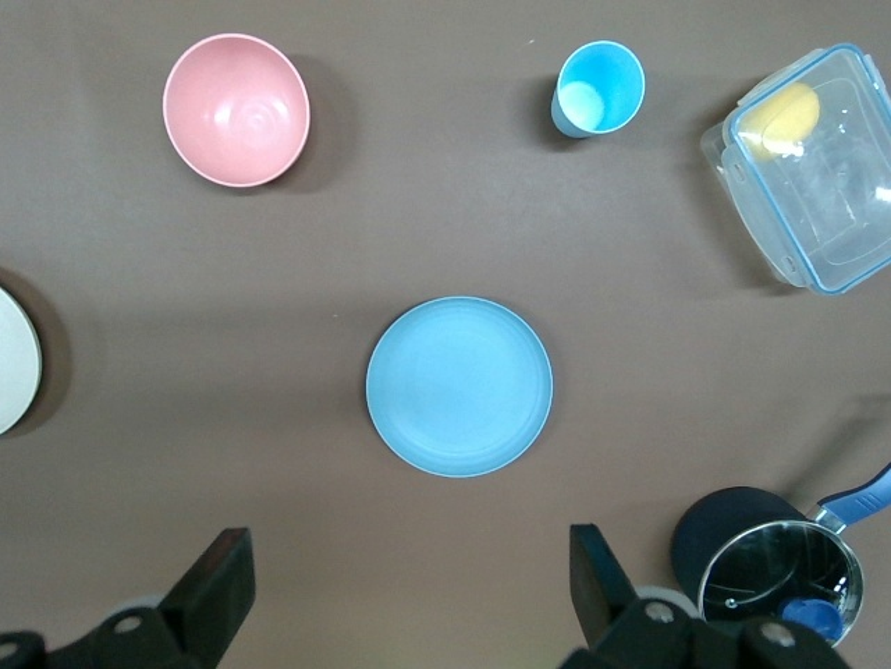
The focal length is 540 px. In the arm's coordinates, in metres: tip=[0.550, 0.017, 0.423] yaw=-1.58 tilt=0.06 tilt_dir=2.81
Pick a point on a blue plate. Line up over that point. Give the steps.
Blue plate: pixel (460, 383)
Going straight down, the gripper lands at: (442, 324)
Error right in the picture ~ 0.020 m
Error up in the picture ~ -0.066 m
Picture right, in the arm's axes = (cos(yaw), sin(yaw)) = (cos(-1.58), sin(-1.58)) = (-0.009, -1.000)
Picture up, in the arm's axes = (-sin(yaw), cos(yaw)) = (1.000, -0.009)
Move = error right * picture right + error up * picture up = 0.020 * (-0.009, -1.000) + (-0.066) * (1.000, -0.009) = (-0.066, -0.019) m
New position = tip + move = (0.550, 0.017) + (-0.066, -0.019) = (0.484, -0.002) m
Distance to move = sqrt((-0.066)**2 + (-0.019)**2) = 0.069 m
Already lined up (within 0.02 m)? 0.069 >= 0.02, so no
